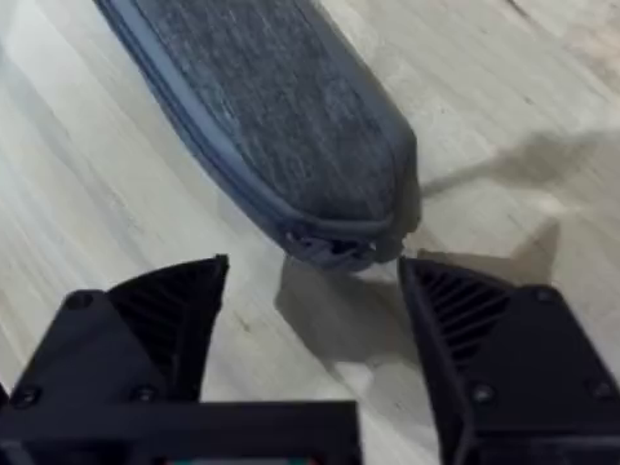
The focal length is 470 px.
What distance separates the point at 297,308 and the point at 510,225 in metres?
0.118

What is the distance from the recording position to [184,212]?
0.942 feet

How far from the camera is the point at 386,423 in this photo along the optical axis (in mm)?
248

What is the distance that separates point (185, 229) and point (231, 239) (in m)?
0.034

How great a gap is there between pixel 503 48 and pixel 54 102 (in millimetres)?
286

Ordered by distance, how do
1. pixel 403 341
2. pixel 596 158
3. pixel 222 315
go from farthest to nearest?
pixel 222 315, pixel 403 341, pixel 596 158

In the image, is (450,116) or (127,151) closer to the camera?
(450,116)

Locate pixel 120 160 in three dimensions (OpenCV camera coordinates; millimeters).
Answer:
(-122, -46, 304)

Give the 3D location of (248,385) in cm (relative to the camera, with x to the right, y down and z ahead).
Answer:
(-3.7, 9.2, 28.4)

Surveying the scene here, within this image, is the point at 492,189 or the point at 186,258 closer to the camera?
the point at 492,189

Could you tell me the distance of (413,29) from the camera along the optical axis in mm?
212

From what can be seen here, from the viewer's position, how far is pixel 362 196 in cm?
20.0

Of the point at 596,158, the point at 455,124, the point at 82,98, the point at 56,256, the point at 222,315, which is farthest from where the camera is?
the point at 56,256

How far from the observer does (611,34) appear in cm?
18.1

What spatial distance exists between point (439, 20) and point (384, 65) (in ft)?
0.099

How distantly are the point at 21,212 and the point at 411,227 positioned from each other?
297 millimetres

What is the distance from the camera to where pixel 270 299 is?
0.880ft

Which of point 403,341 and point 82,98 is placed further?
point 82,98

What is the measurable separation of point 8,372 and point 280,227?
13.22 inches

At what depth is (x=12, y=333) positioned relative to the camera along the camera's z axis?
0.383m

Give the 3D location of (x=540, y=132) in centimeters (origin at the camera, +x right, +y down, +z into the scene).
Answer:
(9.6, -4.2, 19.6)

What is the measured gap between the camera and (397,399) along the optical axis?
243 millimetres

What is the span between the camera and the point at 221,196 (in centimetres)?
27.3
